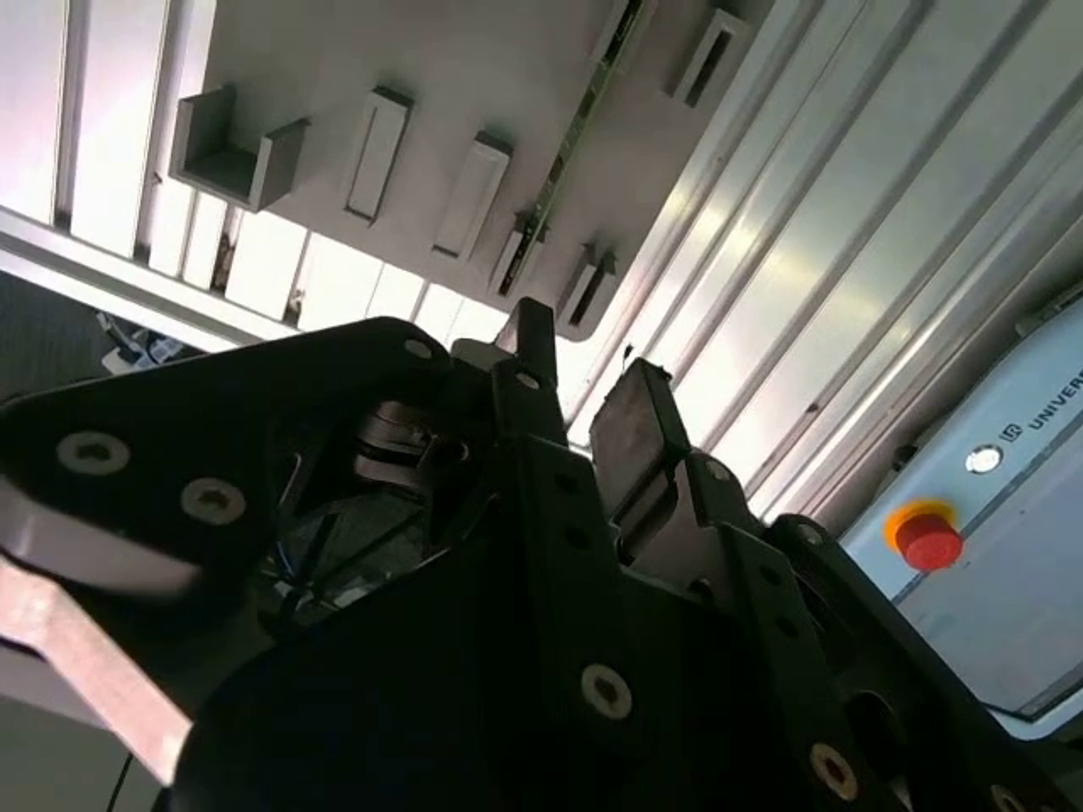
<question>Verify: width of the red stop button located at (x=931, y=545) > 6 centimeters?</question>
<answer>nope</answer>
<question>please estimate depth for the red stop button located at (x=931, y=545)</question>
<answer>13.2 inches or so.</answer>
